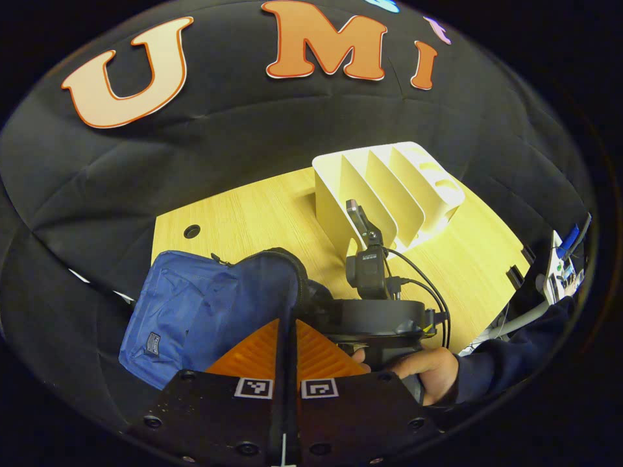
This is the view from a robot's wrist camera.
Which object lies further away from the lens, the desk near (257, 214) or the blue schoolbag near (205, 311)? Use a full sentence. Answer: Of the desk near (257, 214) and the blue schoolbag near (205, 311), the more remote from the camera is the desk.
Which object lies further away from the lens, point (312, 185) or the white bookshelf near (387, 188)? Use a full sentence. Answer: Of point (312, 185) and the white bookshelf near (387, 188), the more remote from the camera is point (312, 185).
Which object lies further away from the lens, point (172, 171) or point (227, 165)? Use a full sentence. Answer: Of point (172, 171) and point (227, 165), the more remote from the camera is point (227, 165).
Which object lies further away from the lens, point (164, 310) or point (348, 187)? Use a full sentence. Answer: Of point (164, 310) and point (348, 187), the more remote from the camera is point (348, 187).
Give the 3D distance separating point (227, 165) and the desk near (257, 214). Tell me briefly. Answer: Straight-line distance, point (227, 165) to the desk near (257, 214): 0.193 meters.
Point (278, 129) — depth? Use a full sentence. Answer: Seen from the camera, point (278, 129) lies at a depth of 0.505 meters.
